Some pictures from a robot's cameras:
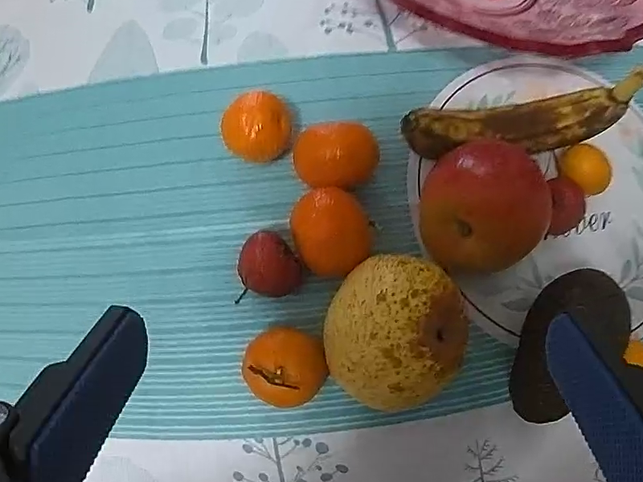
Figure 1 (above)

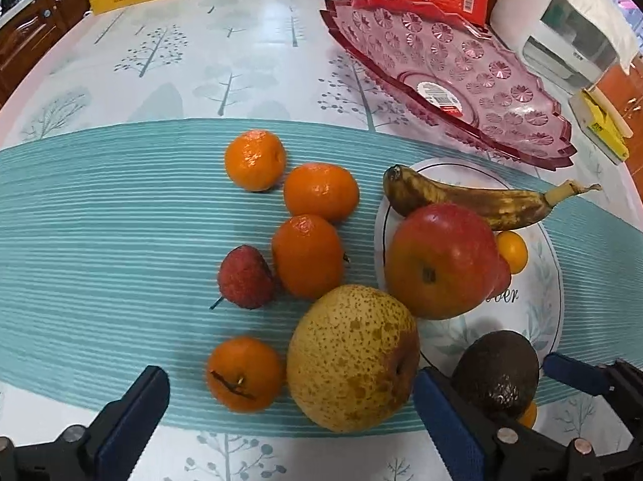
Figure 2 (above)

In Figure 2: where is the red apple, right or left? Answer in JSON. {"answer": "right"}
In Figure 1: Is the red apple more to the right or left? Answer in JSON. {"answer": "right"}
